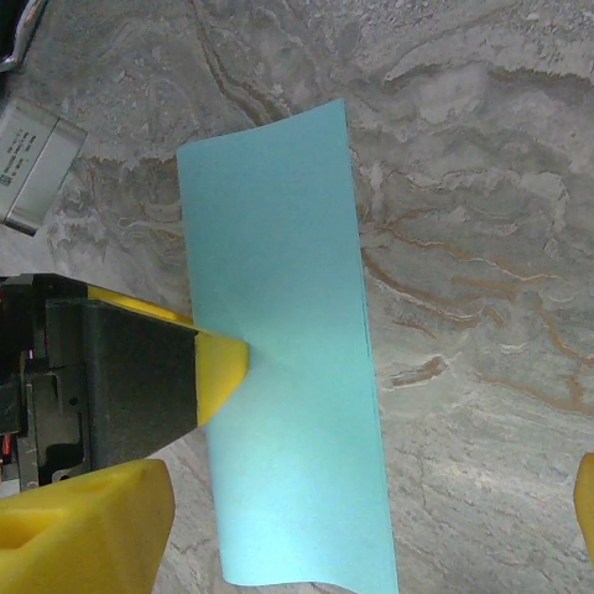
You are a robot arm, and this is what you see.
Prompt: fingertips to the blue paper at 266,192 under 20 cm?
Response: yes

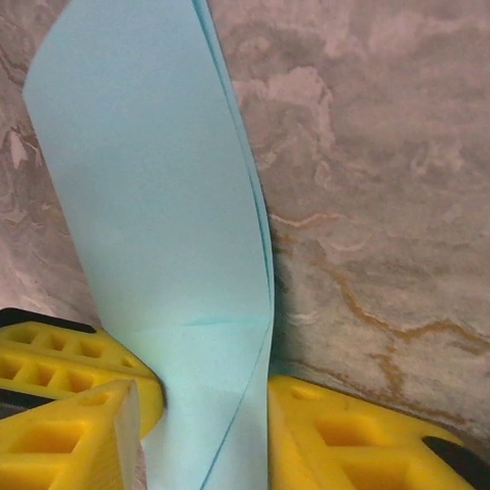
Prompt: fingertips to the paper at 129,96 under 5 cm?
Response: no

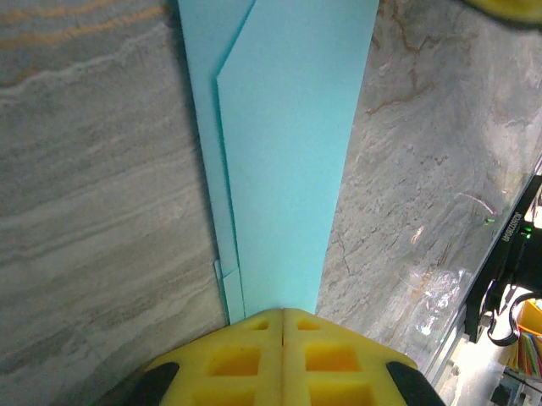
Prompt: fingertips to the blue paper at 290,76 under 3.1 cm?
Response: no

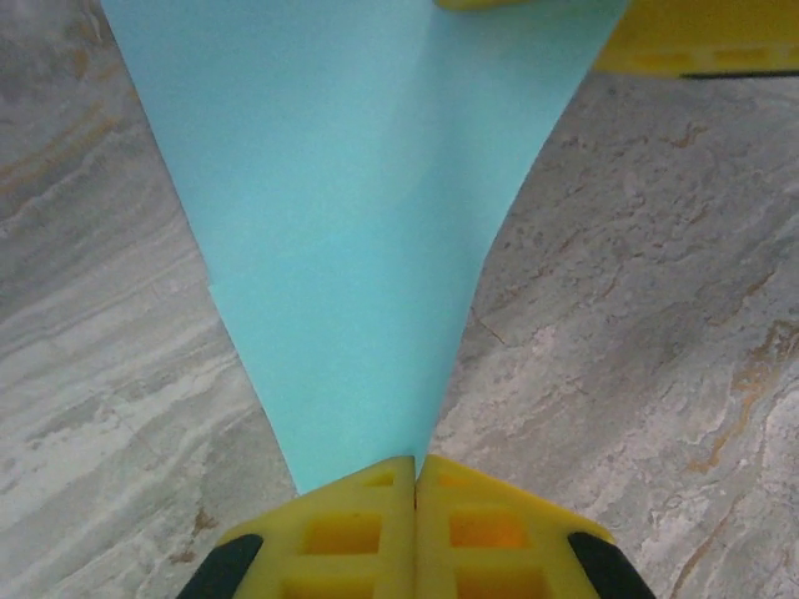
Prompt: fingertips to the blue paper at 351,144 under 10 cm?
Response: yes

